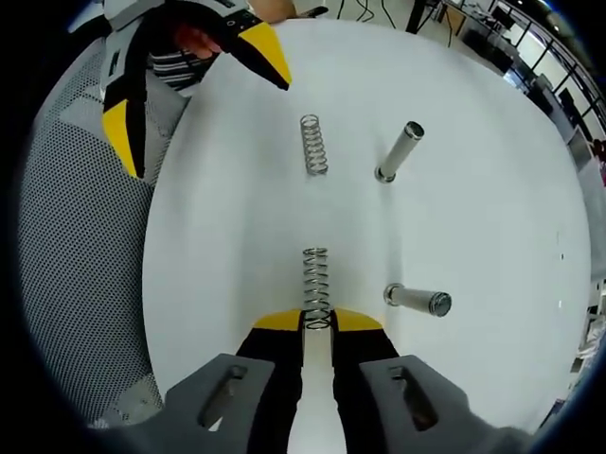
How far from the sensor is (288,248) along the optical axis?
0.436ft

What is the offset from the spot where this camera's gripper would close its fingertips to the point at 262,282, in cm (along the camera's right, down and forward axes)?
(-3.6, -2.3, 0.2)

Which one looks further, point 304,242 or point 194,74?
point 194,74

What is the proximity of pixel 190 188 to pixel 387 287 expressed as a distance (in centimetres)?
17.1

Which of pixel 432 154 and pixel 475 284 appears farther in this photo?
pixel 432 154

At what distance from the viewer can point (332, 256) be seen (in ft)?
0.431

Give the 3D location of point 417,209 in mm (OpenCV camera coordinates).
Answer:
(82, -12, 140)

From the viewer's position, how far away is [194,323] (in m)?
0.118

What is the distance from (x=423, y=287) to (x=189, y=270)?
173mm

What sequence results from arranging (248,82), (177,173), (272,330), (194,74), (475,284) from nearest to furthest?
1. (272,330)
2. (475,284)
3. (177,173)
4. (248,82)
5. (194,74)

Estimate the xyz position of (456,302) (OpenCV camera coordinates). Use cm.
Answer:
(11.7, 6.2, 12.0)

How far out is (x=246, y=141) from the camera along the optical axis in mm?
156

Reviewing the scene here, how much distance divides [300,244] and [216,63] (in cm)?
29.2

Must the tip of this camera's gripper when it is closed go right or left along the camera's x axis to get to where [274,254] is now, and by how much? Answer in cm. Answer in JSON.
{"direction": "left", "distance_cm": 2.8}

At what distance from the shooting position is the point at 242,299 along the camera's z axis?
12.4 centimetres

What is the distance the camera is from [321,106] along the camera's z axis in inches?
6.55

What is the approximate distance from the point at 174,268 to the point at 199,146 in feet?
0.366

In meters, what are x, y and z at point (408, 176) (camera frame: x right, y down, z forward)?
(0.080, -0.039, 0.147)

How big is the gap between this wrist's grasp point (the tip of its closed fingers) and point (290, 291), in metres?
0.025

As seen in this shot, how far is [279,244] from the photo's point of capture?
0.134 m

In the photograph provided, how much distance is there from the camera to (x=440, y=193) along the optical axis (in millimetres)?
144

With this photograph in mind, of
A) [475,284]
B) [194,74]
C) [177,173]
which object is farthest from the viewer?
[194,74]

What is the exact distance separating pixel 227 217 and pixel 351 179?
0.096m

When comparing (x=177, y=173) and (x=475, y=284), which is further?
(x=177, y=173)

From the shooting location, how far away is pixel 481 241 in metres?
0.132

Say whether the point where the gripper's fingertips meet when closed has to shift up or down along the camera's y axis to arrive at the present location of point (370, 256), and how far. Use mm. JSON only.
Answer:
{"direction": "up", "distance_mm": 40}

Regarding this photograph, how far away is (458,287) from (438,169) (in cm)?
10.3
